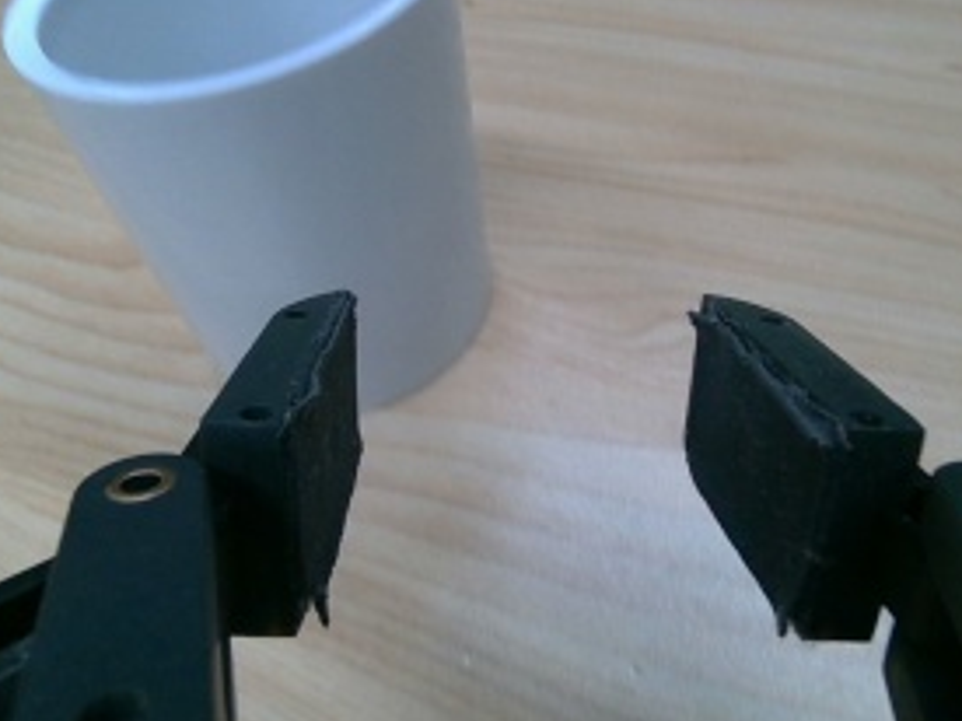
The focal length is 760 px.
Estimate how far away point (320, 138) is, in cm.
13.6
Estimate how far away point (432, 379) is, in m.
0.19
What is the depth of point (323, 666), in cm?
15.3
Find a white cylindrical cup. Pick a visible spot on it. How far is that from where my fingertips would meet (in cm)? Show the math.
Where the fingertips would meet: pixel (524, 373), depth ≈ 11.2 cm
White cylindrical cup: pixel (232, 40), depth ≈ 18.3 cm
Ahead = object depth - fingertip depth = 18.3 - 11.2 = 7.1 cm
Right of the fingertips ≈ -6.5 cm
Down from the fingertips ≈ -7.6 cm
Total distance = √(ahead² + right² + down²) = √(7.1² + (-6.5)² + (-7.6)²) = 12.3 cm
